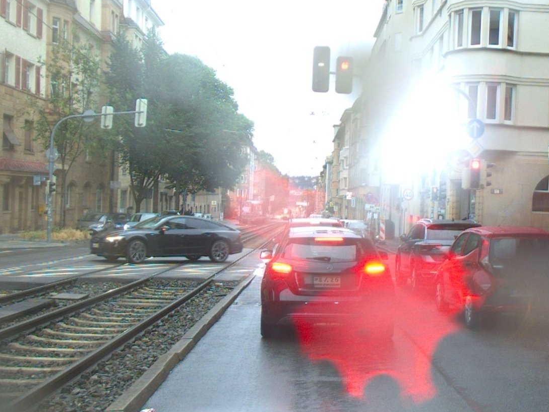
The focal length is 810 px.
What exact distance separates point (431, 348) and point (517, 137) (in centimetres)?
2843

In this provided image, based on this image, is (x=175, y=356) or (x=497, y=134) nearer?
(x=175, y=356)

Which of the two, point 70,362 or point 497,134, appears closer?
point 70,362

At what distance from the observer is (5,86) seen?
145ft

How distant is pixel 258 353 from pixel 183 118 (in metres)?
51.0

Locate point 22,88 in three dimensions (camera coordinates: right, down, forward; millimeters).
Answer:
(-14047, -6277, 46828)

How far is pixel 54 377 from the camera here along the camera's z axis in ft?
28.1

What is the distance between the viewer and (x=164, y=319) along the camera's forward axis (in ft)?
41.6

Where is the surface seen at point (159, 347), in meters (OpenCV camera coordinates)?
(-1.37, 1.61, 9.81)

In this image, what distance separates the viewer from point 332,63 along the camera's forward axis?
80.7 feet

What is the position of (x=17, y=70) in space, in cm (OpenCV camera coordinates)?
(-1404, -709, 4588)

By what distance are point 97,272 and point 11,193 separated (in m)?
26.6

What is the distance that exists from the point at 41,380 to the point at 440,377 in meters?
4.03

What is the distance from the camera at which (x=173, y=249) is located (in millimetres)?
25430

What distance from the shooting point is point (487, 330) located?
38.0 ft

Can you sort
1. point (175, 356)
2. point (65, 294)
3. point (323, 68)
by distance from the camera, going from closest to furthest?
1. point (175, 356)
2. point (65, 294)
3. point (323, 68)

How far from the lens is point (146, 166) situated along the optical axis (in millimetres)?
58986

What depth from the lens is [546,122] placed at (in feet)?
120

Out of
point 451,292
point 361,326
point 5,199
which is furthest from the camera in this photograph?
point 5,199

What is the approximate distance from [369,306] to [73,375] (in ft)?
12.9

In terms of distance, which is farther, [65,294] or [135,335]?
[65,294]

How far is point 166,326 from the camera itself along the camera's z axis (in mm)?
12049

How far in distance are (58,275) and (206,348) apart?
10.4 meters
